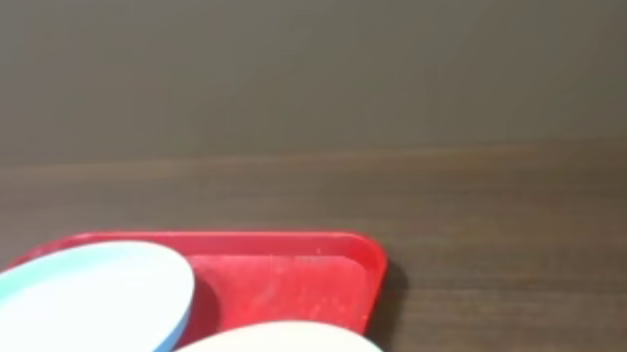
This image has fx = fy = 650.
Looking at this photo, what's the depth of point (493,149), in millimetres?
Roughly 590mm from the viewpoint.
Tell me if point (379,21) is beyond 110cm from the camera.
no
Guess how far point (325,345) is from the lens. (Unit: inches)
It's roughly 13.6in from the lens.
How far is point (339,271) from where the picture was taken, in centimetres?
Maybe 45.3cm.
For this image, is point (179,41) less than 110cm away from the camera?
yes
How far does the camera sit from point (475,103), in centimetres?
Close to 58.9cm.
